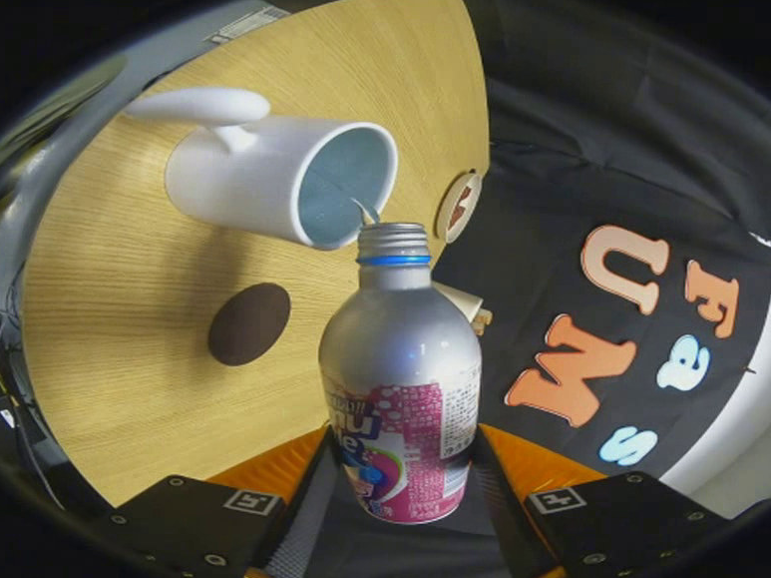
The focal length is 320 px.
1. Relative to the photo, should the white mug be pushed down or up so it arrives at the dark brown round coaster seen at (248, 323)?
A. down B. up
A
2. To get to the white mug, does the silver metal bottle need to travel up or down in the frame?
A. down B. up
B
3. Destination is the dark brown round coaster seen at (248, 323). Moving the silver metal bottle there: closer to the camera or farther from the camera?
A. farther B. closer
A
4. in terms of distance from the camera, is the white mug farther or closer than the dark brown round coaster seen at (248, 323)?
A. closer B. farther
A
